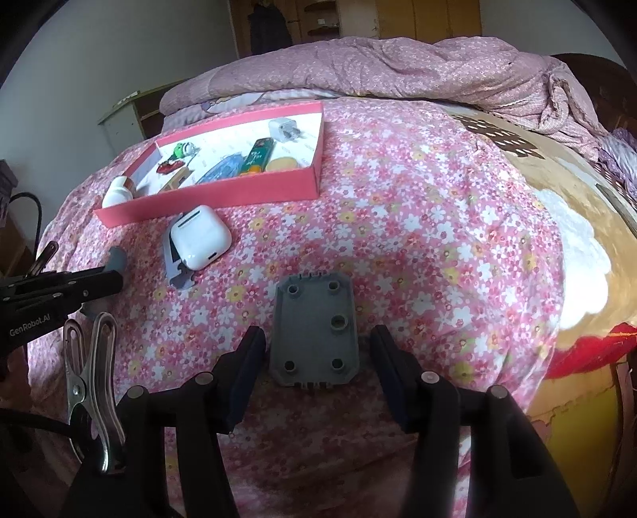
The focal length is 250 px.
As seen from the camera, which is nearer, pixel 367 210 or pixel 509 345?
pixel 509 345

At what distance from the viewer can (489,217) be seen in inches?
5.66

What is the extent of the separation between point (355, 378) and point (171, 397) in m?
0.083

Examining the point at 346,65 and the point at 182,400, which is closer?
the point at 182,400

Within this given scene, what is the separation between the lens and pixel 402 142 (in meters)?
0.202

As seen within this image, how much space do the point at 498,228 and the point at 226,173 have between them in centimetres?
24.0

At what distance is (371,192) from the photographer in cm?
18.8

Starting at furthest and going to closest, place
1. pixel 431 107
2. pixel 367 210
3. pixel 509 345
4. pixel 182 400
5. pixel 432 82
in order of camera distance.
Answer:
pixel 432 82
pixel 431 107
pixel 367 210
pixel 509 345
pixel 182 400

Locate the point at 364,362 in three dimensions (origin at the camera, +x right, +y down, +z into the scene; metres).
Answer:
(0.023, 0.047, 0.115)

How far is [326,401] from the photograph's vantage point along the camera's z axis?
0.346 ft

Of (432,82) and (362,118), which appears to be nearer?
(362,118)

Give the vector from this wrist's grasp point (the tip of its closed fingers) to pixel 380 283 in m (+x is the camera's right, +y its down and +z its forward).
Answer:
(0.035, -0.027, 0.013)

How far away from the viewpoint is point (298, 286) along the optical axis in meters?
0.141

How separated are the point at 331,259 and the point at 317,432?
10.3cm

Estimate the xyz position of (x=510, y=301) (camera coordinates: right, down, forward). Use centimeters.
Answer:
(12.1, 2.1, 11.9)

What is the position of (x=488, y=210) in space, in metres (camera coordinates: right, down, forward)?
(0.125, -0.042, 0.145)

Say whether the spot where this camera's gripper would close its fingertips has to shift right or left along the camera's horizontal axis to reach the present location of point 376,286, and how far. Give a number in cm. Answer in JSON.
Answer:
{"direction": "right", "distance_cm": 3.3}

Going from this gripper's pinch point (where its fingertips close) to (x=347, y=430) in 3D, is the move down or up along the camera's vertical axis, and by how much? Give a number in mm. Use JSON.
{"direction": "down", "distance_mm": 38}

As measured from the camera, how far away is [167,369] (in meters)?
0.123

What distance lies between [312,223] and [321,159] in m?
0.088

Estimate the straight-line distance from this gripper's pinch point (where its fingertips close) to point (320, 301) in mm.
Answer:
18

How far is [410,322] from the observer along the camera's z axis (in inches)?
4.83

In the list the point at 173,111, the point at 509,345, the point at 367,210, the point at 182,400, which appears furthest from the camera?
the point at 173,111

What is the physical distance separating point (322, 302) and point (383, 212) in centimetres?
8.4

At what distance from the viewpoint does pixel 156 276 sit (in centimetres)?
16.9

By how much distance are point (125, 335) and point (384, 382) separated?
18.3cm

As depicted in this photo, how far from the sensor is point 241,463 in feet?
0.286
